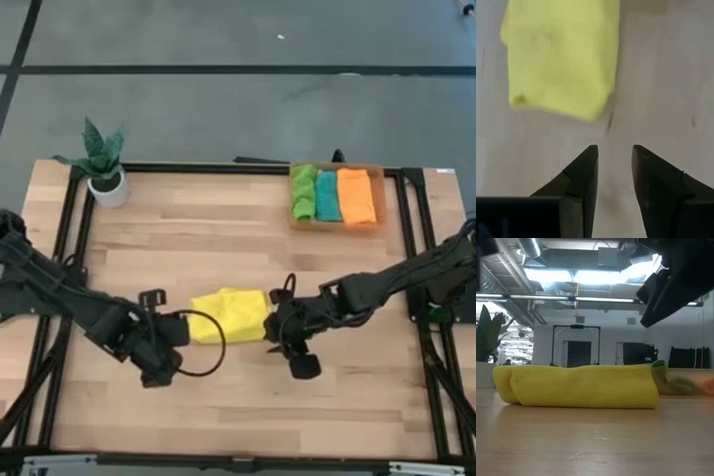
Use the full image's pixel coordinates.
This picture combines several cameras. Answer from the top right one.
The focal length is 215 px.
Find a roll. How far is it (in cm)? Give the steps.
Location: (561, 56)
Opposite edges: (508, 60), (617, 60)
Apparent size = 617 − 508 = 109 px
Real size ≈ 11.3 cm
Distance = focal length × real size / apparent size = 215 × 11.3 / 109 = 22.3 cm
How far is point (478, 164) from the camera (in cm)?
26.3
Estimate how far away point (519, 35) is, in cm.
21.7
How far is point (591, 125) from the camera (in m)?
0.243
